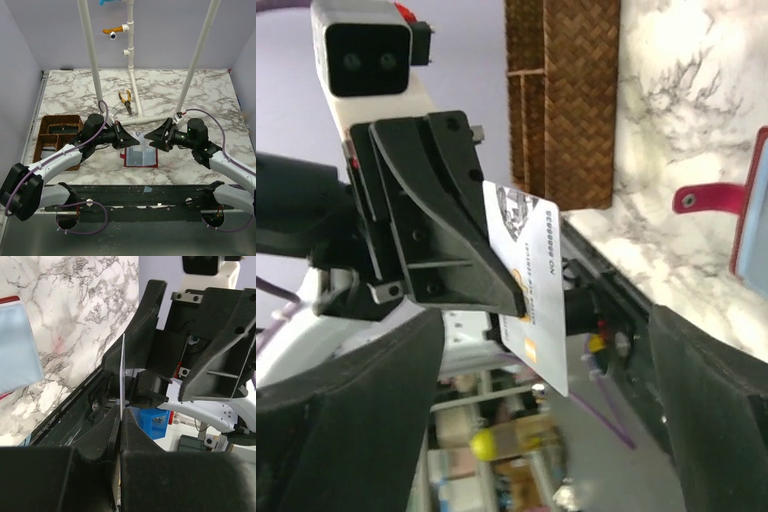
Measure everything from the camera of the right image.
From the wrist camera view, how far is the white card at x=529, y=288 from the fingertips? Report lengths in m.
0.03 meters
